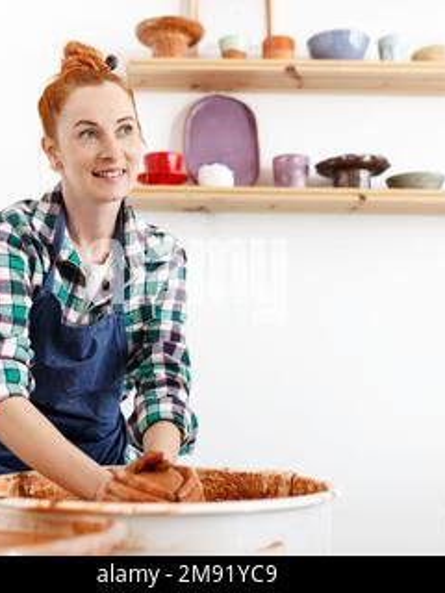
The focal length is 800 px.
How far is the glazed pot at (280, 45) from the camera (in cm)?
186.7
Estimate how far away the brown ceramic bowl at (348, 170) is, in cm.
185.4
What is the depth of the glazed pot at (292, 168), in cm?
185.5
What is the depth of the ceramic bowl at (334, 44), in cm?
186.2
